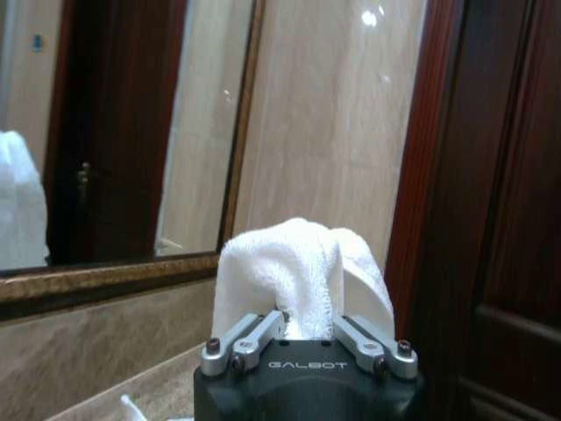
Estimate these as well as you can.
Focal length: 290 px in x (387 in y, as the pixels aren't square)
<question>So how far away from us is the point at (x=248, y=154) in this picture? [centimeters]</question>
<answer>81 centimeters.</answer>
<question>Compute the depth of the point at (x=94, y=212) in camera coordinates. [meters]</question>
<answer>1.30 meters.</answer>
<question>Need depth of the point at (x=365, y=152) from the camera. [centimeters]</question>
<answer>69 centimeters.</answer>
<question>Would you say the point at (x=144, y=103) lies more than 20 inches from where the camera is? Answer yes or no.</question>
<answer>Yes.</answer>
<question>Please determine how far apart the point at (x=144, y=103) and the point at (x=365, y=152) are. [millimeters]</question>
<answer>938 millimeters.</answer>
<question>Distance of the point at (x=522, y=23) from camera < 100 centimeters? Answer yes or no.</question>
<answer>Yes.</answer>
